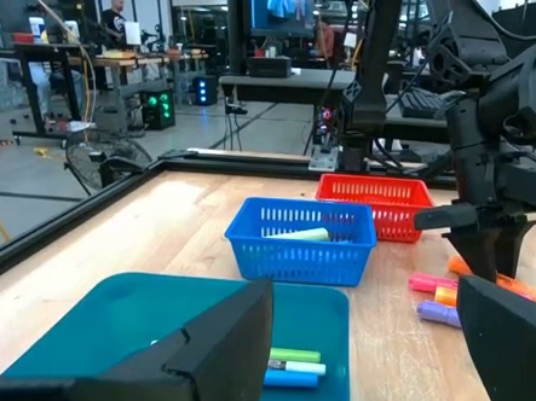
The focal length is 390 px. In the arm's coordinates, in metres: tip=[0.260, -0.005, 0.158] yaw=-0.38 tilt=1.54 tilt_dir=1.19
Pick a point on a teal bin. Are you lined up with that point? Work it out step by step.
Teal bin: at (138, 306)
Where the gripper would land if lowered straight down: below the image
Error right in the image ≈ -0.156 m
Error up in the image ≈ 0.170 m
Image right, in the arm's axes = (cos(yaw), sin(yaw)) = (cos(-0.38), sin(-0.38)) = (0.929, -0.371)
Image up, in the arm's axes = (-sin(yaw), cos(yaw)) = (0.371, 0.929)
Move = error right × image right + error up × image up = -0.156 × (0.929, -0.371) + 0.170 × (0.371, 0.929) = (-0.082, 0.216) m
Target = tip + move = (0.260, -0.005) + (-0.082, 0.216) = (0.178, 0.211) m
Length of the move = √((-0.082)² + 0.216²) = 0.231 m
Lined up (within 0.02 m)? 0.231 ≥ 0.02, so no
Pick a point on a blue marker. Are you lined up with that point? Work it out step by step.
Blue marker: at (278, 378)
Where the gripper would land if lowered straight down: below the image
Error right in the image ≈ -0.038 m
Error up in the image ≈ 0.130 m
Image right, in the arm's axes = (cos(yaw), sin(yaw)) = (cos(-0.38), sin(-0.38)) = (0.929, -0.371)
Image up, in the arm's axes = (-sin(yaw), cos(yaw)) = (0.371, 0.929)
Move = error right × image right + error up × image up = -0.038 × (0.929, -0.371) + 0.130 × (0.371, 0.929) = (0.013, 0.135) m
Target = tip + move = (0.260, -0.005) + (0.013, 0.135) = (0.273, 0.130) m
Length of the move = √(0.013² + 0.135²) = 0.136 m
Lined up (within 0.02 m)? 0.136 ≥ 0.02, so no
